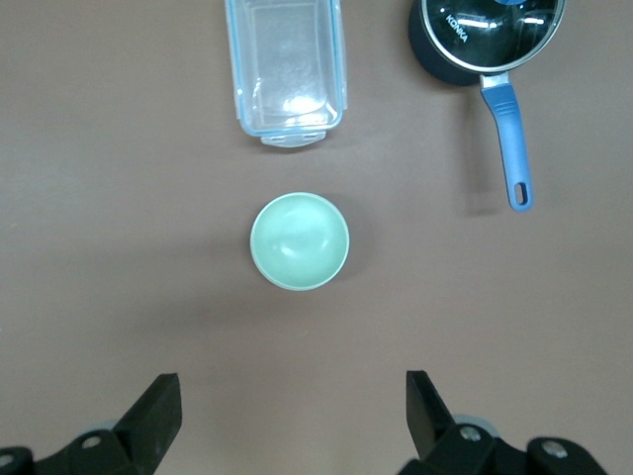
Question: how far is the surface at (x=196, y=282) from the surface at (x=476, y=142) in real life
No need to be exact.
Answer: 47 cm

Question: Tell me how far into the scene the surface at (x=196, y=282) sits, measured from the camera. No need to be exact.
Answer: 58 cm

Question: Please tell me the depth of the surface at (x=476, y=142) as seen from the camera. No need to be exact.
Answer: 56 cm

